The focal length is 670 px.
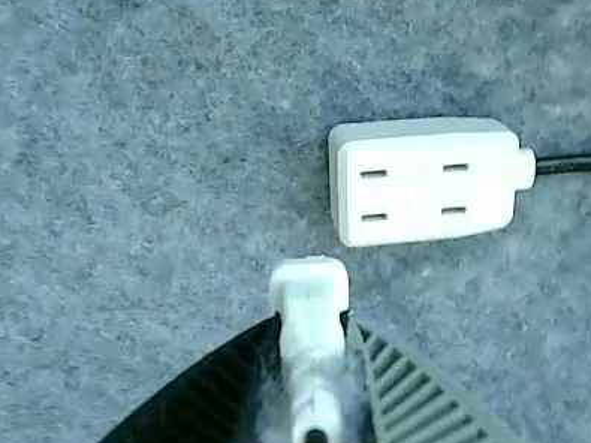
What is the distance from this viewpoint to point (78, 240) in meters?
0.21

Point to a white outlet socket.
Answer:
(424, 181)

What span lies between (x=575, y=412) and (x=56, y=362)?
0.18m

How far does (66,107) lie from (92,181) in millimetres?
22

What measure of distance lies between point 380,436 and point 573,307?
14.0 centimetres

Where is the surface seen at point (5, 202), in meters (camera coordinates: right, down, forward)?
(-0.084, -0.005, 0.201)

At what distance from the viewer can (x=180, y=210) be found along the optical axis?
20.2 cm

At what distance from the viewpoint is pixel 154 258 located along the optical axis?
20.8 cm

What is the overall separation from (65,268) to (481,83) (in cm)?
13.4

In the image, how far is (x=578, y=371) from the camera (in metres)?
0.22

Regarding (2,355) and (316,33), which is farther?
(2,355)

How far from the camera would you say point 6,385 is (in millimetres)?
226

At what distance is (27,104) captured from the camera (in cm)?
19.1

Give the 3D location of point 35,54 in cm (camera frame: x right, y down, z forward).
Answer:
(-6.9, -4.4, 18.5)

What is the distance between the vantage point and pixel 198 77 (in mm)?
188

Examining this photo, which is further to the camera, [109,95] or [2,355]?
[2,355]

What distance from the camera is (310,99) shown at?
190 mm

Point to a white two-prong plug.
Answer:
[307, 315]
